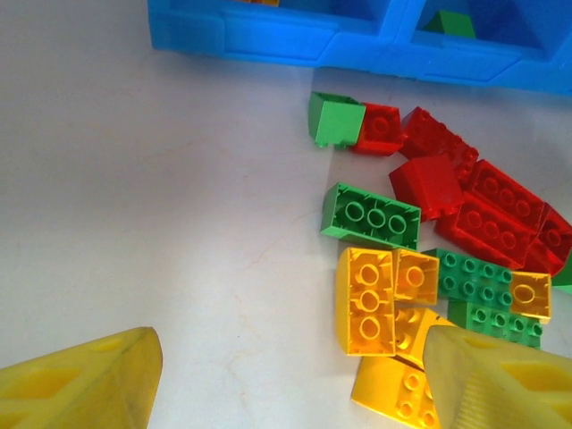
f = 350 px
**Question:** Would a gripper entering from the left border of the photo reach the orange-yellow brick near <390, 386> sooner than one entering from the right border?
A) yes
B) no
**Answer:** B)

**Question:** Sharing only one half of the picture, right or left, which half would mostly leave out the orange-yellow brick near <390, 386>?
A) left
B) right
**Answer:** A)

